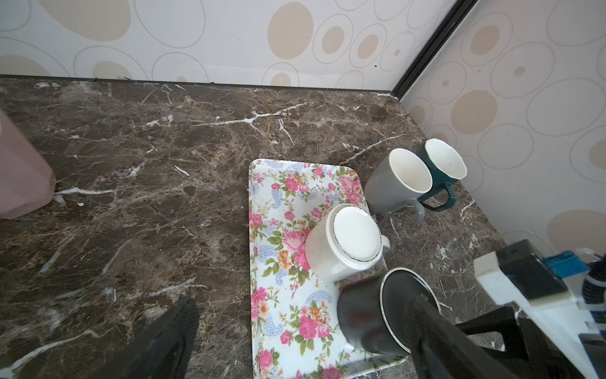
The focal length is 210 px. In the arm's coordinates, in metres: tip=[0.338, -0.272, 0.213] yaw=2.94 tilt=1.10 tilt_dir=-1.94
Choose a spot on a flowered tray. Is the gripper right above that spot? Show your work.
Flowered tray: at (301, 346)
Where the gripper would land: (245, 335)
Offset right in the image ≈ 0.069 m
Offset up in the image ≈ -0.010 m
Image right, in the arm's axes = (cos(yaw), sin(yaw)) = (cos(2.94), sin(2.94)) = (-0.980, 0.200)
Image up, in the arm's axes = (-sin(yaw), cos(yaw)) = (-0.200, -0.980)
Move = offset right × image right + offset up × image up = 0.069 × (-0.980, 0.200) + (-0.010) × (-0.200, -0.980) = (-0.066, 0.024) m
Goal = tip + move = (0.338, -0.272) + (-0.066, 0.024) = (0.272, -0.248) m
Distance to move = √((-0.066)² + 0.024²) = 0.070 m
Lined up (within 0.02 m)? 0.070 ≥ 0.02, so no
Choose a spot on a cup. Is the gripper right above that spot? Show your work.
Cup: at (346, 242)
Where the gripper would land: (245, 335)
Offset right in the image ≈ 0.097 m
Offset up in the image ≈ 0.085 m
Image right, in the arm's axes = (cos(yaw), sin(yaw)) = (cos(2.94), sin(2.94)) = (-0.980, 0.200)
Image up, in the arm's axes = (-sin(yaw), cos(yaw)) = (-0.200, -0.980)
Move = offset right × image right + offset up × image up = 0.097 × (-0.980, 0.200) + 0.085 × (-0.200, -0.980) = (-0.112, -0.064) m
Goal = tip + move = (0.338, -0.272) + (-0.112, -0.064) = (0.226, -0.336) m
Distance to move = √((-0.112)² + (-0.064)²) = 0.129 m
Lined up (within 0.02 m)? 0.129 ≥ 0.02, so no
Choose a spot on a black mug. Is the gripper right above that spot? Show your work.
Black mug: at (371, 303)
Where the gripper would land: (245, 335)
Offset right in the image ≈ 0.123 m
Offset up in the image ≈ 0.025 m
Image right, in the arm's axes = (cos(yaw), sin(yaw)) = (cos(2.94), sin(2.94)) = (-0.980, 0.200)
Image up, in the arm's axes = (-sin(yaw), cos(yaw)) = (-0.200, -0.980)
Move = offset right × image right + offset up × image up = 0.123 × (-0.980, 0.200) + 0.025 × (-0.200, -0.980) = (-0.126, 0.000) m
Goal = tip + move = (0.338, -0.272) + (-0.126, 0.000) = (0.212, -0.272) m
Distance to move = √((-0.126)² + 0.000²) = 0.126 m
Lined up (within 0.02 m)? 0.126 ≥ 0.02, so no
